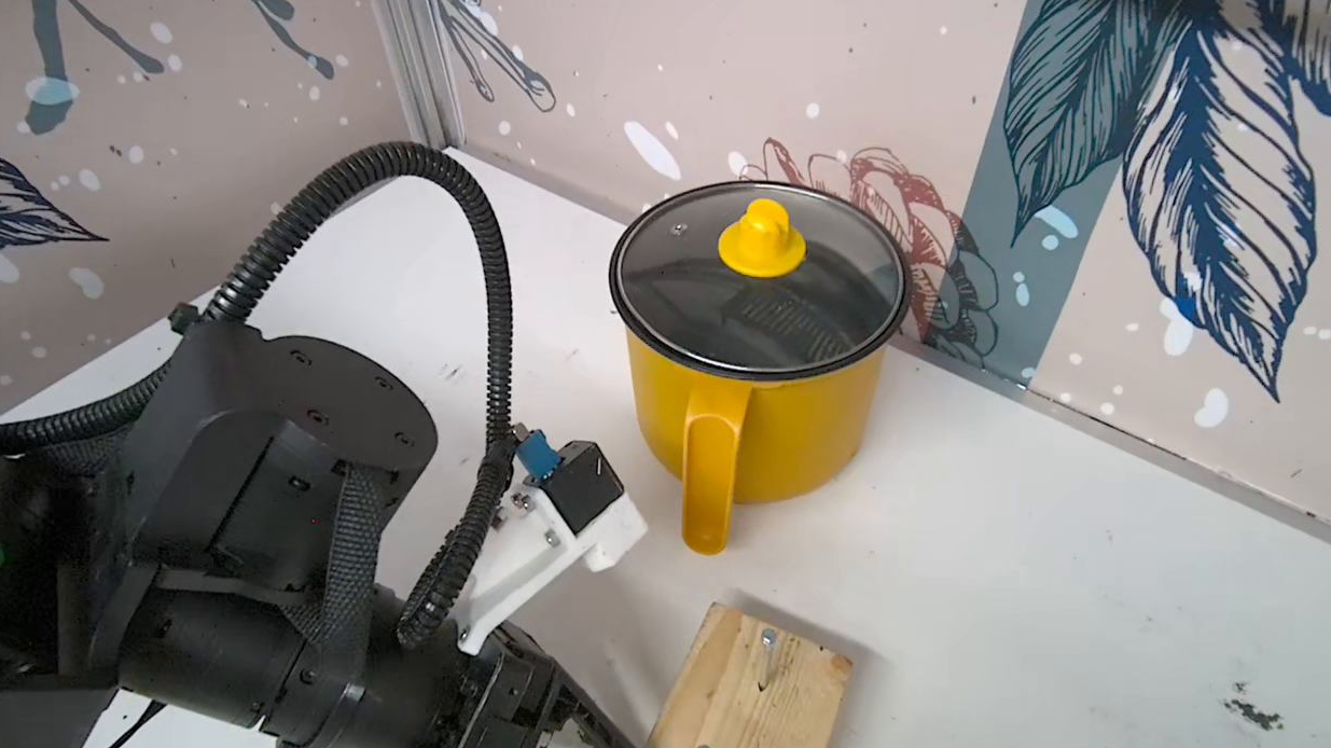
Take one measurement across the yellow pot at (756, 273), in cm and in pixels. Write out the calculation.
Physical span ≈ 19.0 cm
Edges: (739, 182), (802, 493)
Span in pixels = √((802 − 739)² + (493 − 182)²) = 317 px
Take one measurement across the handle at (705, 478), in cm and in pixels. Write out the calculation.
Physical span ≈ 9.7 cm
Edges: (694, 550), (723, 378)
Span in pixels = √((723 − 694)² + (550 − 378)²) = 174 px
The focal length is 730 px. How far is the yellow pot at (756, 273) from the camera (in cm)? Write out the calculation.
Distance from the camera = focal length × physical span / span in pixels = 730 × 19.0 / 317 = 43.8 cm
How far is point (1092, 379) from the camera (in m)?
0.537
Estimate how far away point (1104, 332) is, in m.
0.513
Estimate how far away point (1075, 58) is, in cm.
43.0
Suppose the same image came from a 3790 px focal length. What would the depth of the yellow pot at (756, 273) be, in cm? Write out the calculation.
Distance from the camera = focal length × physical span / span in pixels = 3790 × 19.0 / 317 = 227.2 cm
